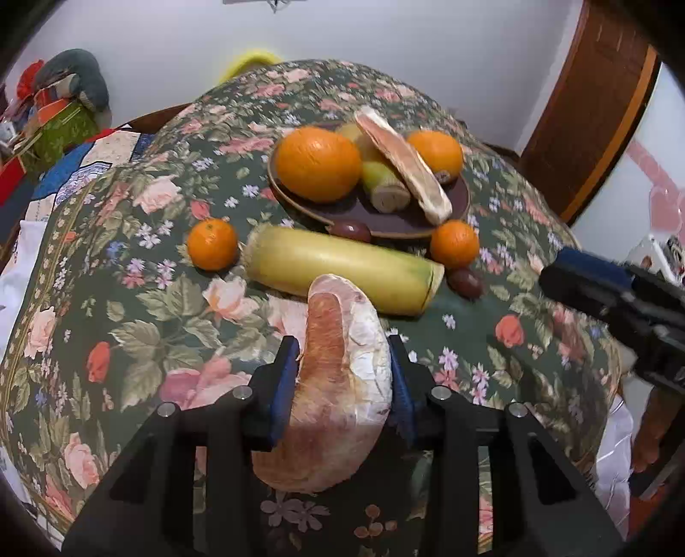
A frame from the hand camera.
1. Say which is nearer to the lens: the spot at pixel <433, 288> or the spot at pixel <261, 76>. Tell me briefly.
That would be the spot at pixel <433, 288>.
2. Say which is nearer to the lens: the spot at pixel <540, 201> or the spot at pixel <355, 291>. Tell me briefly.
That would be the spot at pixel <355, 291>.
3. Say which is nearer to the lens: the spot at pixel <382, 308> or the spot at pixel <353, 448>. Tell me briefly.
That would be the spot at pixel <353, 448>.
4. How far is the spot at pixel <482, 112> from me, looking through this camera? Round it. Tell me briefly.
Roughly 148cm.
